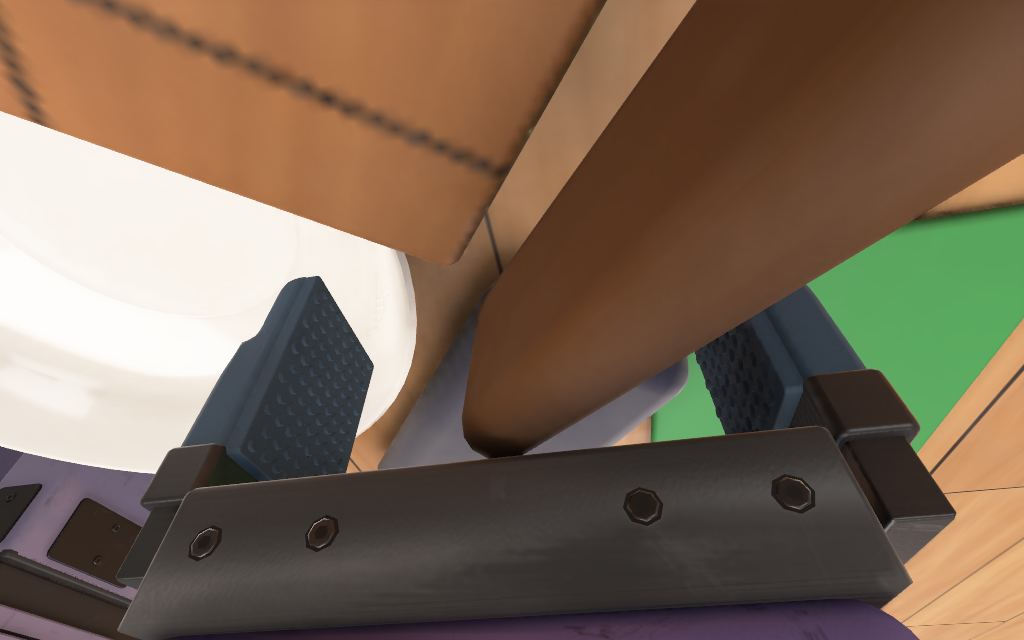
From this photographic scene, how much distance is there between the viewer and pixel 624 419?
0.233 metres

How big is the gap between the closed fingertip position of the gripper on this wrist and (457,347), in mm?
91

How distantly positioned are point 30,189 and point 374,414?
0.515ft

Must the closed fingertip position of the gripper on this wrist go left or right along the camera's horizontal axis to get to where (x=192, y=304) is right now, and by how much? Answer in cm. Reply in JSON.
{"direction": "left", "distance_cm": 15.1}

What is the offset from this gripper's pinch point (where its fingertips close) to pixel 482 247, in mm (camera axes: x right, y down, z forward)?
(-13, -27, 80)

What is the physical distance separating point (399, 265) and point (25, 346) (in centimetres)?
20.8

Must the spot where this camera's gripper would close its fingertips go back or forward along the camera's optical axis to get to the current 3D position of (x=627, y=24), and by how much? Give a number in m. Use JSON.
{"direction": "forward", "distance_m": 0.020}

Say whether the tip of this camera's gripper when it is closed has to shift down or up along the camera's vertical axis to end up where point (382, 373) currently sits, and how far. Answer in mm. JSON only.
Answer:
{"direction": "down", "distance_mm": 27}

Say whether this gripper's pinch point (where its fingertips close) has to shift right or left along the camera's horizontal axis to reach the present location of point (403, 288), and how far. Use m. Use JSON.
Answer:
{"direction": "left", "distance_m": 0.034}

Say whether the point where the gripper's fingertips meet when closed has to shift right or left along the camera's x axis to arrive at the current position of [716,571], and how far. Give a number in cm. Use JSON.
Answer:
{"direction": "right", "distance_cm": 2.3}

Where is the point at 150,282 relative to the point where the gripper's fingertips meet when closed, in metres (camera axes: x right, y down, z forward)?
(-0.164, -0.012, 0.083)

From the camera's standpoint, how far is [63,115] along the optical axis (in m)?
0.083

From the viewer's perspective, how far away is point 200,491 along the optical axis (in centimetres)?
7.4

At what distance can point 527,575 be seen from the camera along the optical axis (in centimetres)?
5.6

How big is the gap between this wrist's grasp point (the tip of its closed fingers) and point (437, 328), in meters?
0.122

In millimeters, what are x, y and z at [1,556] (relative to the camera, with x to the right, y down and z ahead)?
(-334, 155, 310)

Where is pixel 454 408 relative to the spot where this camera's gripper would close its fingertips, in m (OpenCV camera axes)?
(-0.028, 0.049, 0.102)

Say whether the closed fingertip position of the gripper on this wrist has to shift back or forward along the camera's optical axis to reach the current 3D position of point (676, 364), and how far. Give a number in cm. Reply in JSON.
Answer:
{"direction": "forward", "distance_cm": 8.4}

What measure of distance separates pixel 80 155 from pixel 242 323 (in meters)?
0.088

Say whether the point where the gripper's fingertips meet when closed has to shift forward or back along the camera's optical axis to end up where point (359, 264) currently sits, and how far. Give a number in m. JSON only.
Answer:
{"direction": "forward", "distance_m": 0.061}
